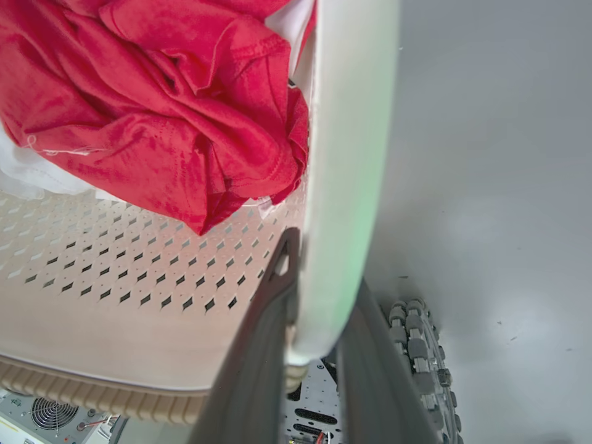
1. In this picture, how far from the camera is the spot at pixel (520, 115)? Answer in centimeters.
30.7 cm
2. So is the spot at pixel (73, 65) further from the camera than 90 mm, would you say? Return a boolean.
True
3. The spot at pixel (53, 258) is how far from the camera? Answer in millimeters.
211 mm
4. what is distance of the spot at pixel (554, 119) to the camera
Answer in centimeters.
30.2 cm
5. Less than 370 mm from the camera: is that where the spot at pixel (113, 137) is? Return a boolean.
True
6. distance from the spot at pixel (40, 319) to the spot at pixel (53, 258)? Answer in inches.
2.2 in
